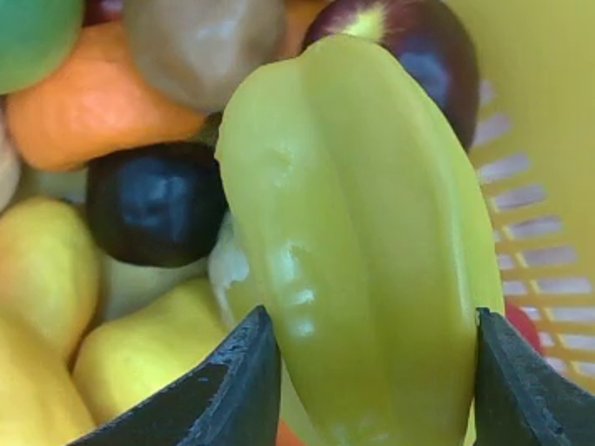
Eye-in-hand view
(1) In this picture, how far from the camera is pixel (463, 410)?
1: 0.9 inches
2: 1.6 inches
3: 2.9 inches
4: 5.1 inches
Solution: 4
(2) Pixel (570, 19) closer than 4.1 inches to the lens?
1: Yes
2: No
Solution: 2
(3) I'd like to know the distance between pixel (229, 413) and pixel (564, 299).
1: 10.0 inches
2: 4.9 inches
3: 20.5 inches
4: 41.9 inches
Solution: 1
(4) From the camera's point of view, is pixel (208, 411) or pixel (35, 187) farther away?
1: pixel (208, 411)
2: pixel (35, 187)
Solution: 2
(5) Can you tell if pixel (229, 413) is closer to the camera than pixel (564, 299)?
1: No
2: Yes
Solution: 2
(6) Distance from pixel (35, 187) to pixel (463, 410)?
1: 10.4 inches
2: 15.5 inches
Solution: 1
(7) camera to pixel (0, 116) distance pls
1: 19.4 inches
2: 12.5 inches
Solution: 2
